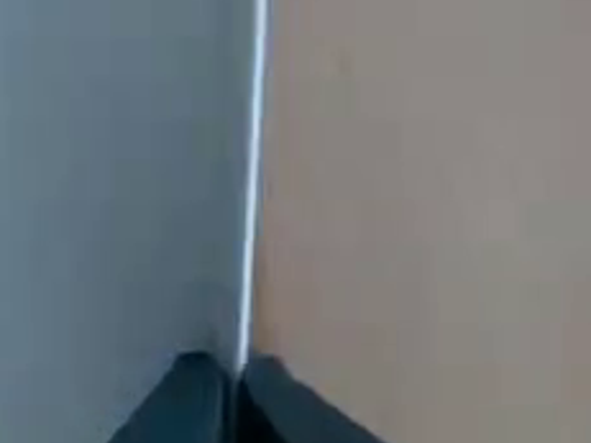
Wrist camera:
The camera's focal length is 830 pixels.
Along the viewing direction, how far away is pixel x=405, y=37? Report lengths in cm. 13.0 centimeters
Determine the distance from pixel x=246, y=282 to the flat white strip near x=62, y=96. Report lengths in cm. 3.7 centimeters
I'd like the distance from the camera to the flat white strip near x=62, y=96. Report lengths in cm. 11.0 centimeters
